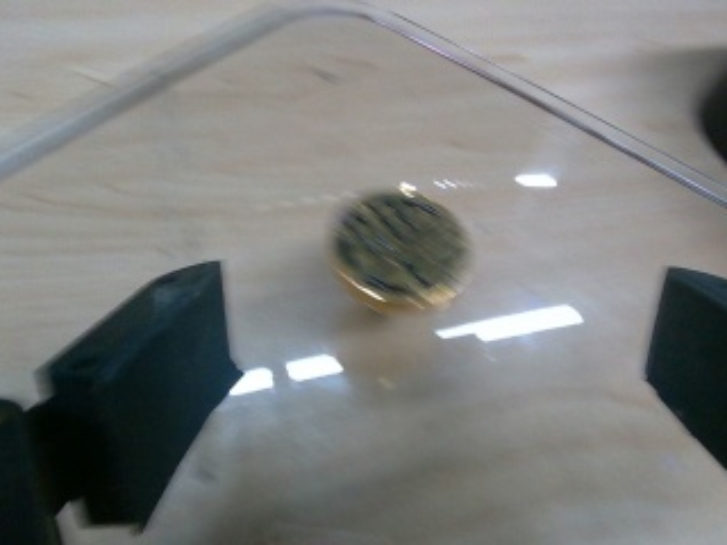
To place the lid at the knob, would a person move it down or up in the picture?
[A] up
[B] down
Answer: [A] up
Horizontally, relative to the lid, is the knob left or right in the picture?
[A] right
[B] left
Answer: [B] left
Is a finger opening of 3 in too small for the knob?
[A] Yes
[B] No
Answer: [B] No
